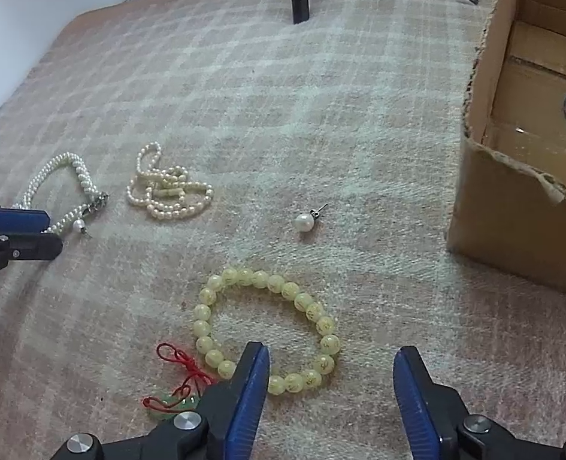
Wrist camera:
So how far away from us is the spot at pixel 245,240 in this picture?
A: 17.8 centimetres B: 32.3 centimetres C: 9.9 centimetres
A
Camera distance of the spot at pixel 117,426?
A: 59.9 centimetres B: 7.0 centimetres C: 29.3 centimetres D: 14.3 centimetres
D
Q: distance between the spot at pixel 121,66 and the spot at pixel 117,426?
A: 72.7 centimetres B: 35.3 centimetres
B
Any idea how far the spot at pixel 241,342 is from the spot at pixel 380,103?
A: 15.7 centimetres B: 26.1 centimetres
A
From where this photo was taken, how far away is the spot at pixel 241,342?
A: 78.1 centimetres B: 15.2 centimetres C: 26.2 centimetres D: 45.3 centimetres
B
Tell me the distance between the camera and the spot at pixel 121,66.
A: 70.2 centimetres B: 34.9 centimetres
B
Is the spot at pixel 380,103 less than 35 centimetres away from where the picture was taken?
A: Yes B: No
A
